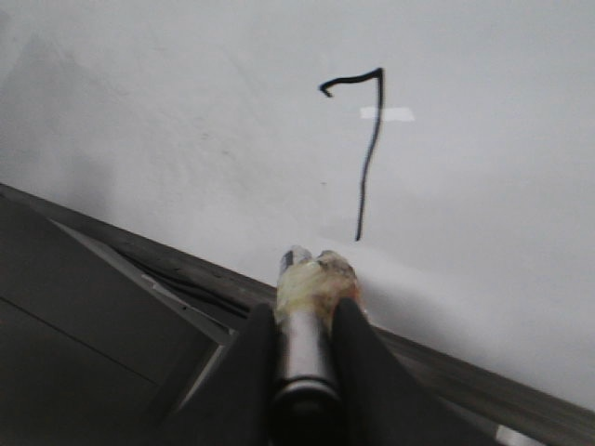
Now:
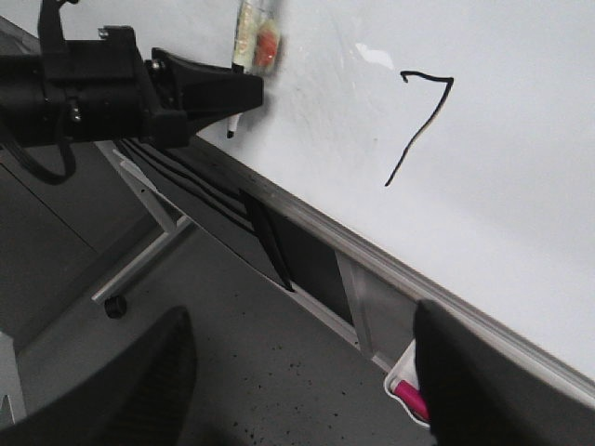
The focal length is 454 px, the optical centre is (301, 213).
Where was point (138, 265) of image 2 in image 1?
[201, 386]
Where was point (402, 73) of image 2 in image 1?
[322, 88]
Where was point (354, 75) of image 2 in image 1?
[274, 113]
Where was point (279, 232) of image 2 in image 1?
hidden
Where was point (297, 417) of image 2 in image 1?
out of view
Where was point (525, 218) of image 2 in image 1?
[561, 229]
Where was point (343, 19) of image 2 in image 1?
[240, 53]
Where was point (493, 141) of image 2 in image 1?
[467, 131]
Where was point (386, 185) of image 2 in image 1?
[357, 239]
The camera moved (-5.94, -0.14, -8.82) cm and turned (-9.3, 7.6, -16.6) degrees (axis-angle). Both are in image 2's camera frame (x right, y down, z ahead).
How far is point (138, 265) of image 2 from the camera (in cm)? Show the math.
Match in image 1: (201, 386)
Lens distortion: small
Without the rotation = (201, 386) rotated by (9.3, -7.6, 16.6) degrees = (106, 269)
Disparity in x = 106 − 138 = -32 px
Pixels from centre = 106 − 301 = -195 px
Depth = (focal length × move right − pixels from centre × move ahead) ÷ disparity = (454 × (-5.94) − (-195) × (-8.82)) ÷ (-32) = (-2696.76 − 1719.9) ÷ (-32) = -4416.66 ÷ (-32) = 138.0 cm
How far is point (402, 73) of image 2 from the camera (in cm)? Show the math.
Match in image 1: (322, 88)
Lens distortion: small
Without the rotation = (322, 88) rotated by (9.3, -7.6, 16.6) degrees = (310, 9)
Disparity in x = 310 − 402 = -92 px
Pixels from centre = 310 − 301 = 9 px
Depth = (focal length × move right − pixels from centre × move ahead) ÷ disparity = (454 × (-5.94) − 9 × (-8.82)) ÷ (-92) = (-2696.76 − (-79.38)) ÷ (-92) = -2617.38 ÷ (-92) = 28.4 cm
